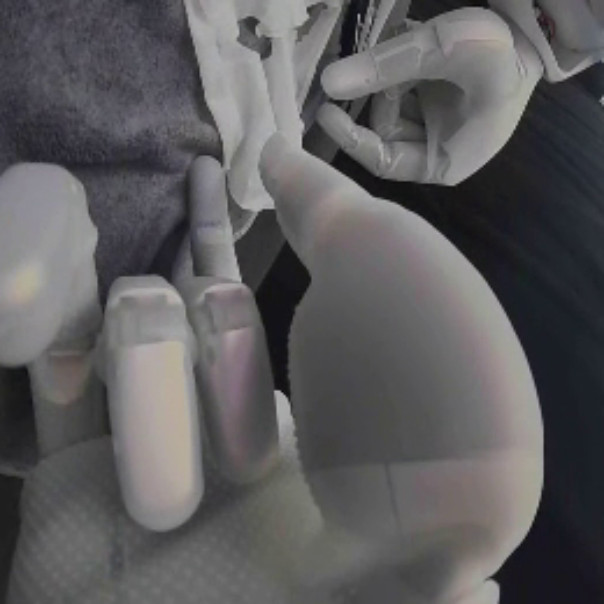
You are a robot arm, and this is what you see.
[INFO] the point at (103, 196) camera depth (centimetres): 8.7
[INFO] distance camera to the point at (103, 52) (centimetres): 6.1
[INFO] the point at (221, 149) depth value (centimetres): 13.3
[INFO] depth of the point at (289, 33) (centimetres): 13.5
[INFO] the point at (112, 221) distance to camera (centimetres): 9.6
